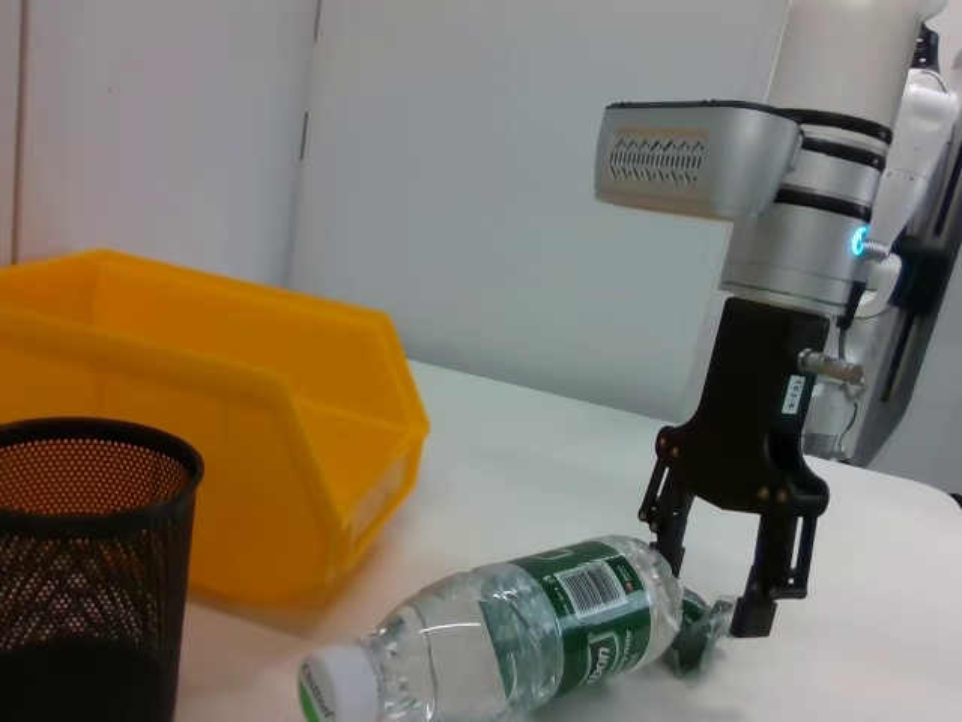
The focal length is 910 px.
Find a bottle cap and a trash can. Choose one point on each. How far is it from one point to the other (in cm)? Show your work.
Bottle cap: pixel (335, 677), depth ≈ 32.6 cm
Trash can: pixel (95, 489), depth ≈ 35.6 cm
Gap across the image ≈ 11.5 cm
Depth gap = 35.6 - 32.6 = 3.0 cm
Distance = √(gap across the image² + depth gap²) = √(11.5² + 3.0²) = 11.9 cm
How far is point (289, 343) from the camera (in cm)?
52.3
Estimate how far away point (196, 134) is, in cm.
65.6
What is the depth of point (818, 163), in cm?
35.8
